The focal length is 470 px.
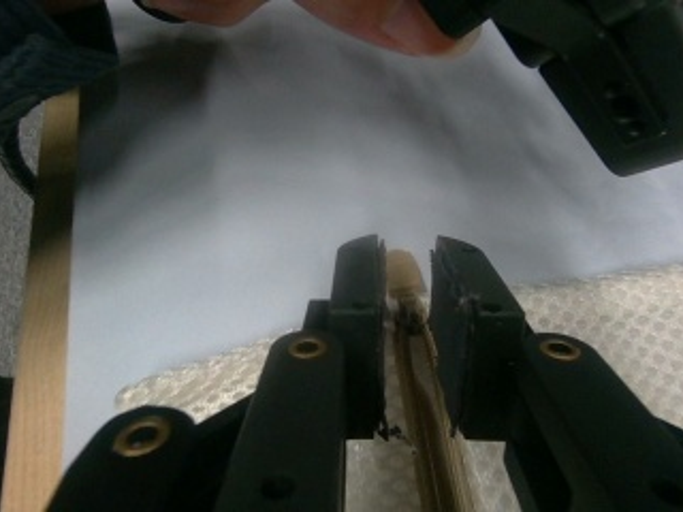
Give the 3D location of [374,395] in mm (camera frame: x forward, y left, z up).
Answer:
(72, -5, -22)

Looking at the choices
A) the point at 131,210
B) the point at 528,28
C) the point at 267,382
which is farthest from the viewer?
the point at 131,210

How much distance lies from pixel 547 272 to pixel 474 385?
0.240 feet

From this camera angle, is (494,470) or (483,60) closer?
(494,470)

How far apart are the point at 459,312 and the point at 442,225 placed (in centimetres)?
7.0

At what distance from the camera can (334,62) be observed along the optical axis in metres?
0.170

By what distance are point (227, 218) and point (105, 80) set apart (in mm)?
80

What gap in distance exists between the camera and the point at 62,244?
0.160 metres

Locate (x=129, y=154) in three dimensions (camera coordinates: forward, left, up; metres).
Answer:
(0.158, 0.071, 0.034)

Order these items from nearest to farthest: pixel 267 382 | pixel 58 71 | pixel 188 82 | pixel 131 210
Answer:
pixel 267 382 < pixel 58 71 < pixel 131 210 < pixel 188 82

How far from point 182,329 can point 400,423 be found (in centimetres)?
7.0

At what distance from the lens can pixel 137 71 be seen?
0.174 meters

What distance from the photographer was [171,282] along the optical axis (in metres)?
0.137

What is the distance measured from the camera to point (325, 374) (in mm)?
62

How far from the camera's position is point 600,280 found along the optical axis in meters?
0.125

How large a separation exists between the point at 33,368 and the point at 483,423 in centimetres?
13.9

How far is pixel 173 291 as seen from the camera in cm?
13.6

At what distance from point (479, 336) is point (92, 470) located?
2.04 inches

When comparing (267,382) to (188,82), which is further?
(188,82)

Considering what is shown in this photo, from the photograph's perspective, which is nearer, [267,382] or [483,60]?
[267,382]

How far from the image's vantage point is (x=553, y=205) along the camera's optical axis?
14.0 centimetres

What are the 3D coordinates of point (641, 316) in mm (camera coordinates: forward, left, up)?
(120, -80, -16)

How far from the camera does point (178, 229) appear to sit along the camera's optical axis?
144 mm
